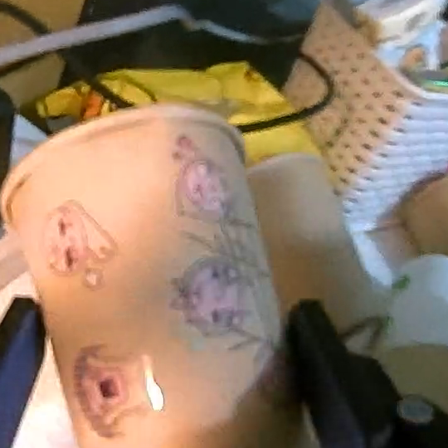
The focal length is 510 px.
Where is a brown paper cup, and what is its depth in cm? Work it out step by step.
Position in the image: (131, 214)
Edge pixels: (50, 335), (272, 285)
Size in pixels = √((272 - 50)² + (335 - 285)²) = 228 px
Actual size ≈ 5.1 cm
Depth = focal length × actual size / size in pixels = 510 × 5.1 / 228 = 11.4 cm
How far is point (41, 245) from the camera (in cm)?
11.2
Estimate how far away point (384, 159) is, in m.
0.260
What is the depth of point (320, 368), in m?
0.092
